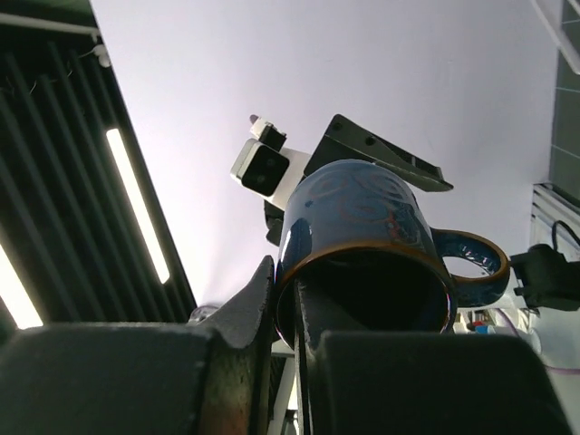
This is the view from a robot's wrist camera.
Q: what depth is the point at column 261, row 174 at
A: 0.18 m
B: 0.62 m
C: 0.33 m
A: C
Q: what depth is the point at column 77, row 181 at
A: 5.53 m
B: 1.28 m
C: 2.09 m
D: 3.40 m
A: C
Q: what depth is the point at column 231, row 266 at
A: 1.04 m
B: 4.38 m
C: 2.13 m
D: 0.51 m
A: A
Q: what depth is the point at column 8, row 308 at
A: 1.58 m
B: 3.31 m
A: A
Q: what depth is the point at column 65, row 396 at
A: 0.05 m
B: 0.03 m
A: B
Q: what depth is the point at column 80, row 14 at
A: 1.13 m
B: 2.12 m
A: B
